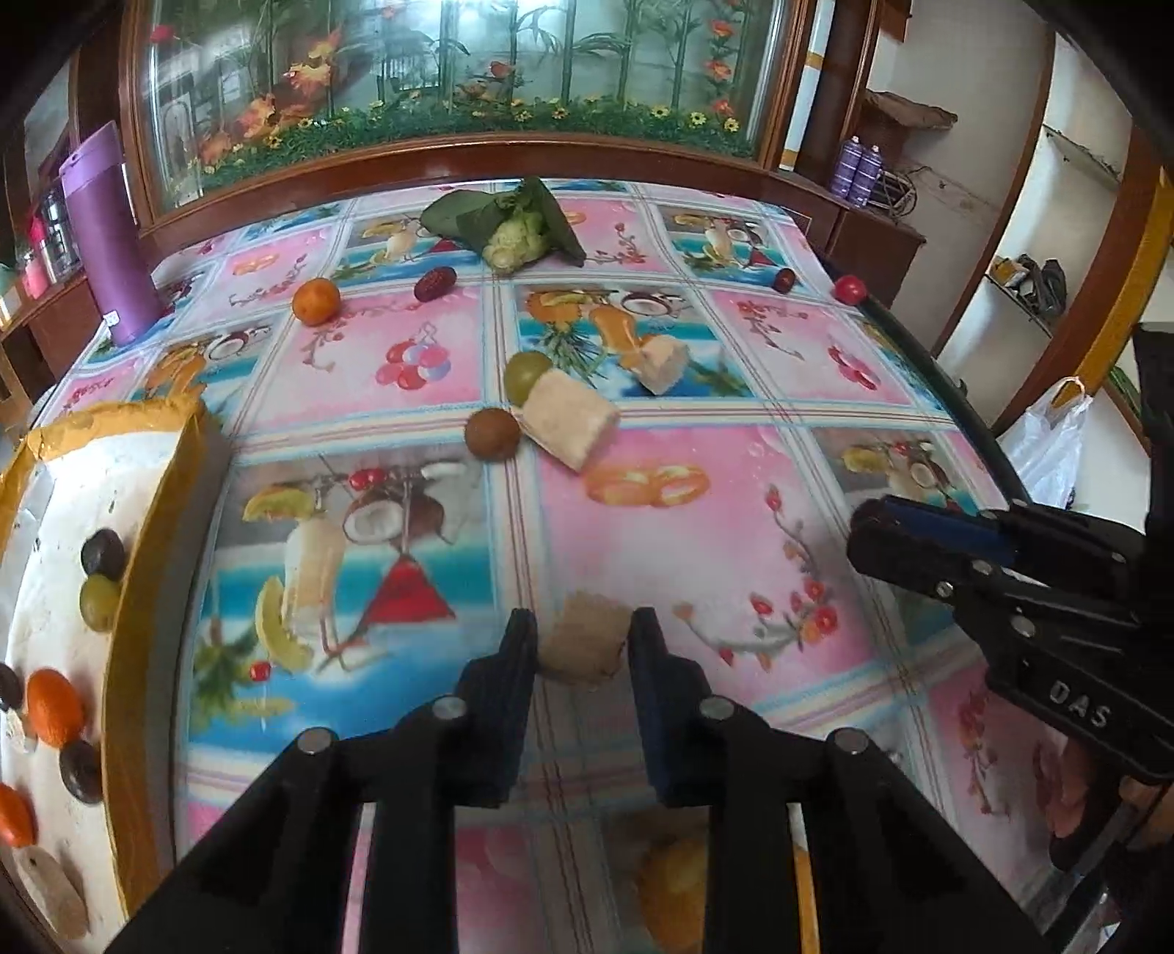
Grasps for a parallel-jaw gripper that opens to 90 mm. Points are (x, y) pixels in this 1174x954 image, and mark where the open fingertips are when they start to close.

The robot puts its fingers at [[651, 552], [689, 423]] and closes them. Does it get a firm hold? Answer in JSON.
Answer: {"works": false, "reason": "misses"}

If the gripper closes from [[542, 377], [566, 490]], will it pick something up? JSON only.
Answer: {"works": false, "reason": "blocked"}

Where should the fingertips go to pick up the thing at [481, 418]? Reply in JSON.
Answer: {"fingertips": [[441, 470], [624, 422]]}

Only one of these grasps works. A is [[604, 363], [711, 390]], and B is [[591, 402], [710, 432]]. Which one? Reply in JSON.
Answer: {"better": "A", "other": "misses"}

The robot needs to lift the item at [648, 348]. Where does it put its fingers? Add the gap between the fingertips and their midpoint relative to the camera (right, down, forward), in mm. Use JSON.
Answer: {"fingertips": [[632, 357], [685, 398]], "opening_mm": 37, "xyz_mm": [39, -65, 217]}

